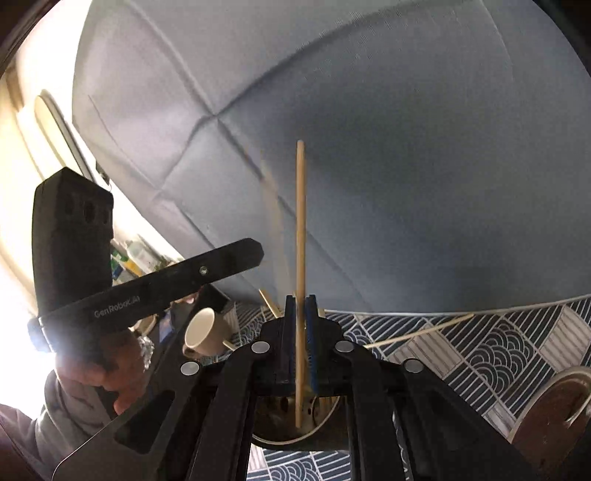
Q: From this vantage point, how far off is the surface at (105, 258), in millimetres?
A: 135 mm
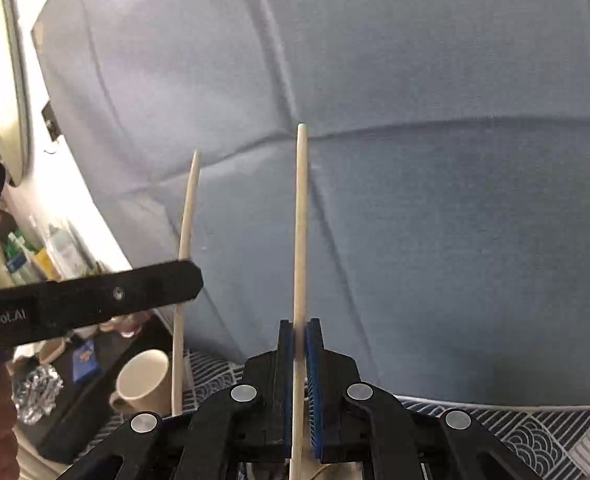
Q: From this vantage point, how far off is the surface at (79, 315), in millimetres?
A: 102 mm
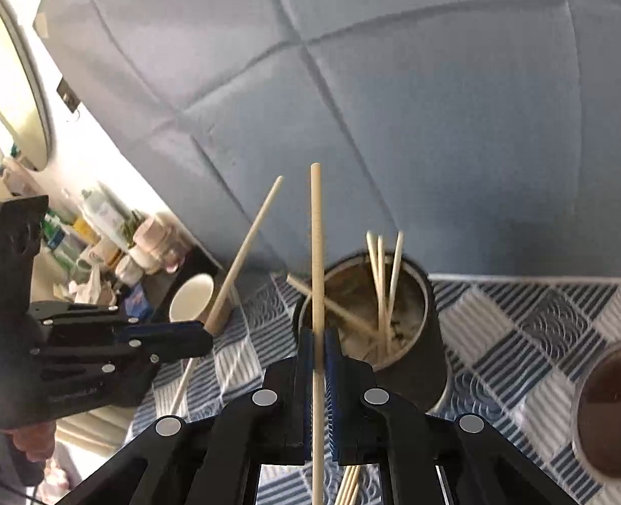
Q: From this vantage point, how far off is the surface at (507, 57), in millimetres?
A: 152 mm
